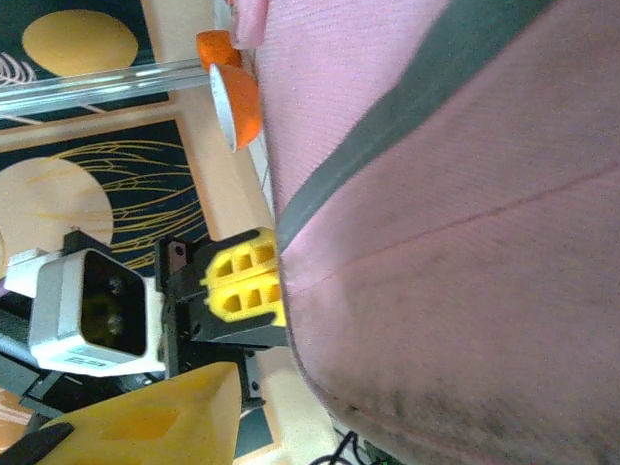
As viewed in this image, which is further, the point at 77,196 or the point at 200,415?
the point at 77,196

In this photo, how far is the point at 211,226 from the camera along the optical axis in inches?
30.42

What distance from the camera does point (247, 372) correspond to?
22.5cm

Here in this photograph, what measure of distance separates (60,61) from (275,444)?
2.608ft

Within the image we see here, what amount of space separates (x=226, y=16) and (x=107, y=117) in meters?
0.349

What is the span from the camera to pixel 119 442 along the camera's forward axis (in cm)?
6.1

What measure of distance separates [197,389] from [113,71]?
87.0 cm

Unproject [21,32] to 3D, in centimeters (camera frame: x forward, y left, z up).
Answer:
(64.6, 47.1, 32.6)

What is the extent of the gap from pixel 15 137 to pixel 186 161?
31.4 centimetres

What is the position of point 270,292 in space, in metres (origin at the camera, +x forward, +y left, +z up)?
(0.193, 0.019, -0.029)

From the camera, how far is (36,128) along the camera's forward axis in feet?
2.482

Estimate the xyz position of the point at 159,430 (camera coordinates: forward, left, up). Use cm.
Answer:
(7.2, 2.8, -3.7)

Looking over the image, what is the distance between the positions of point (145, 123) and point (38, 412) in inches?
26.40

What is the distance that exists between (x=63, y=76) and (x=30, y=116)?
10.1 cm

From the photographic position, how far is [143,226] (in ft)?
2.462

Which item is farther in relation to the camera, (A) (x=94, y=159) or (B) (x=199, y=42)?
(A) (x=94, y=159)

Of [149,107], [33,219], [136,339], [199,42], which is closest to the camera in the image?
[136,339]

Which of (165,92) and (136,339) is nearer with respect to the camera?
(136,339)

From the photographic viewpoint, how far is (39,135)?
75.4cm

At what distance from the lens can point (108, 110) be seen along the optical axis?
79.6 centimetres

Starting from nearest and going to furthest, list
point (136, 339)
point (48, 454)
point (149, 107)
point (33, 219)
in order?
point (48, 454)
point (136, 339)
point (33, 219)
point (149, 107)

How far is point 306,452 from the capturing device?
2.289 feet

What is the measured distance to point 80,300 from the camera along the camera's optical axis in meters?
0.160
